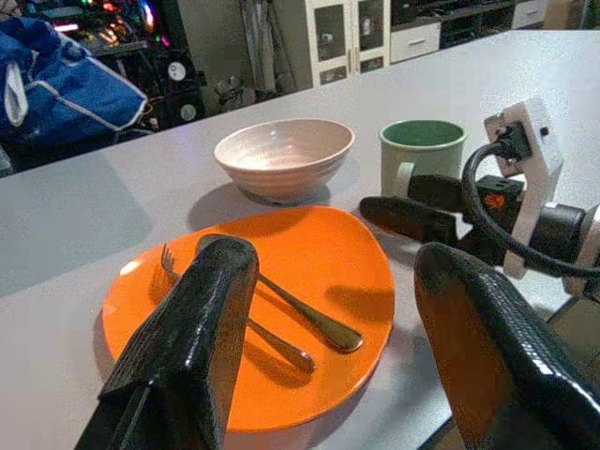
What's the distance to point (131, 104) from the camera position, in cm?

That's 80.5 cm.

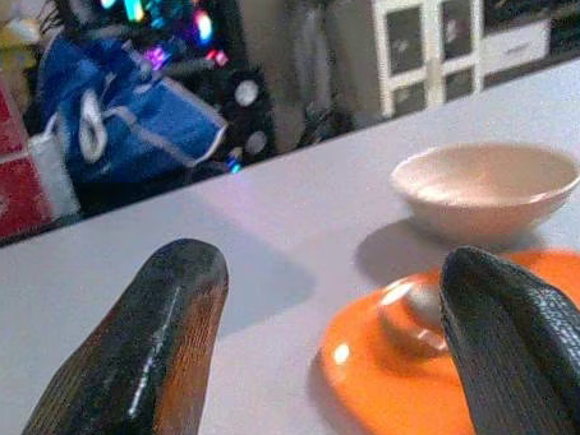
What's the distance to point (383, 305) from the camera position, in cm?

That's 37.5 cm.

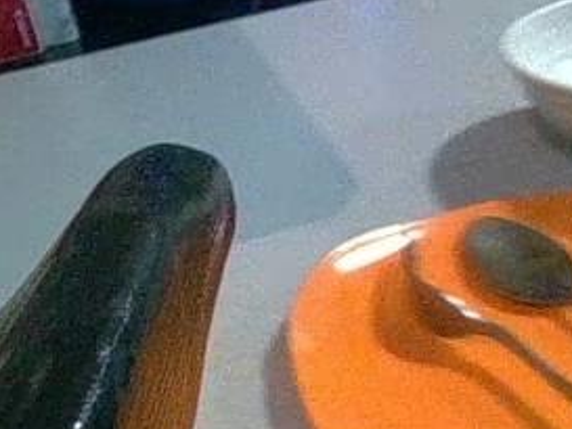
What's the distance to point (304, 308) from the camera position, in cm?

That's 35.4 cm.

